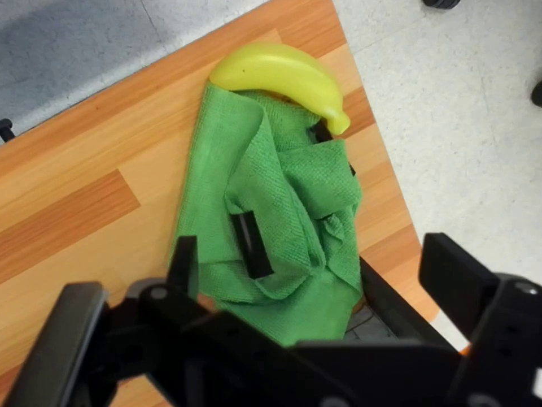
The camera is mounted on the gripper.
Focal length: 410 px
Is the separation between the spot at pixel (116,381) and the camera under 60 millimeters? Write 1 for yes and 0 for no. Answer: 0
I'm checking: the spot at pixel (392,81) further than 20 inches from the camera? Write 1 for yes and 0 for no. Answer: 1
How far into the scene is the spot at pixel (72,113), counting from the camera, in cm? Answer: 25.6 centimeters
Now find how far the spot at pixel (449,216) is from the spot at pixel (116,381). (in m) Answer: 1.082 meters
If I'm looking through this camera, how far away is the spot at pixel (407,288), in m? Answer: 0.352 meters
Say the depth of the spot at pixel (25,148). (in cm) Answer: 25.5 centimeters
